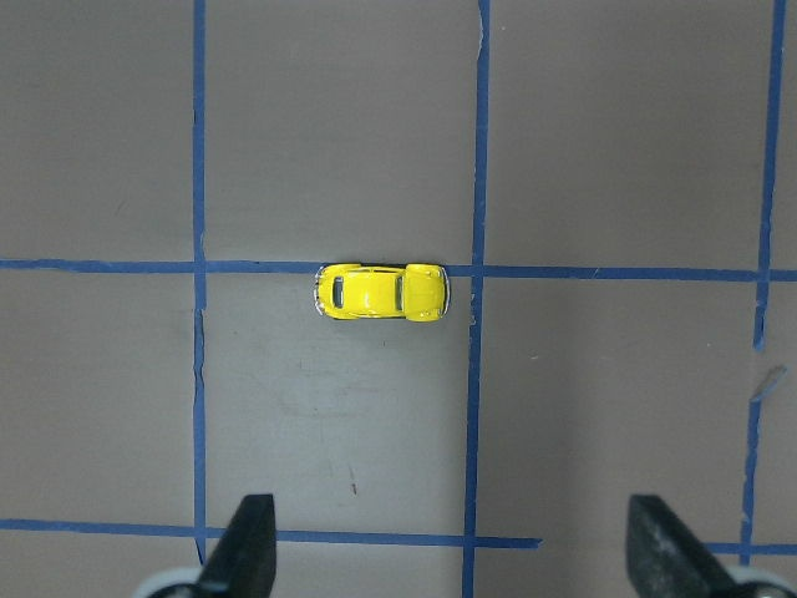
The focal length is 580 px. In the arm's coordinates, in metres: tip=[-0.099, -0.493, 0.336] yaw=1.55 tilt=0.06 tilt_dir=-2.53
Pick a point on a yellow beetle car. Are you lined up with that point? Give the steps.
Yellow beetle car: at (353, 292)
Spot straight below the gripper: (431, 344)
Gap right in the image ≈ -0.063 m
Gap up in the image ≈ 0.048 m
Image right, in the arm's axes = (cos(yaw), sin(yaw)) = (cos(1.55), sin(1.55)) = (0.021, 1.000)
Image up, in the arm's axes = (-sin(yaw), cos(yaw)) = (-1.000, 0.021)
Move = gap right × image right + gap up × image up = -0.063 × (0.021, 1.000) + 0.048 × (-1.000, 0.021) = (-0.049, -0.062) m
New position = tip + move = (-0.099, -0.493) + (-0.049, -0.062) = (-0.148, -0.555) m
Distance to move = √((-0.049)² + (-0.062)²) = 0.079 m
Lined up (within 0.02 m)? 0.079 ≥ 0.02, so no
